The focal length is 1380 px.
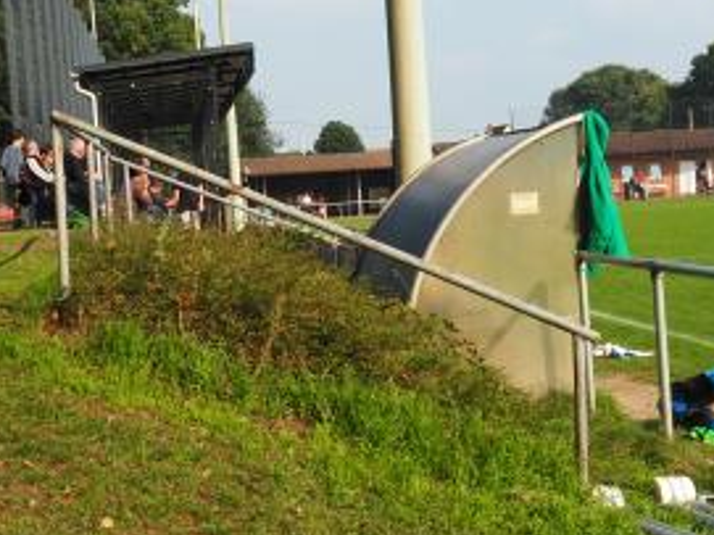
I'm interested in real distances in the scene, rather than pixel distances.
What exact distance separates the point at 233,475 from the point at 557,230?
3.69 m

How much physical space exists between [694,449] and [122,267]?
3475mm

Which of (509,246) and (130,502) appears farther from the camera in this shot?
(509,246)

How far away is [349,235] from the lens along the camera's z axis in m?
7.39

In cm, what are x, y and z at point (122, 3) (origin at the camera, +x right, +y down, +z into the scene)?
(-1318, -1479, 7785)

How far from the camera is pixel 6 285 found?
363 inches

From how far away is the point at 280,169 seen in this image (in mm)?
79664

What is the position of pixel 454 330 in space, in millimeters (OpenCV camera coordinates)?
(558, 363, 7908)

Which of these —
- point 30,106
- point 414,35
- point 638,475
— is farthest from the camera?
point 30,106

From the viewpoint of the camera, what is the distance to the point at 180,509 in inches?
214

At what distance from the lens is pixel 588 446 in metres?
6.97

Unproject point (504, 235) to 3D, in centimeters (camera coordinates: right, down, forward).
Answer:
(92, -20, 867)

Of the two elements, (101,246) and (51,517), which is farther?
(101,246)

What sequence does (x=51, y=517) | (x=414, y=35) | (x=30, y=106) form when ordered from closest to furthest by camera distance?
(x=51, y=517) < (x=414, y=35) < (x=30, y=106)

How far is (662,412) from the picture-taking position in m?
8.30

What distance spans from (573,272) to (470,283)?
2.17m

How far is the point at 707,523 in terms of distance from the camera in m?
6.14

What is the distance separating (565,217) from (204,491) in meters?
4.00

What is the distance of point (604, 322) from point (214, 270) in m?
8.51

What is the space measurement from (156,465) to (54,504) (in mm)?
576

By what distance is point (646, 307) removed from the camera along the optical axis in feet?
55.5

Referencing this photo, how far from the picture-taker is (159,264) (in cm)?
771
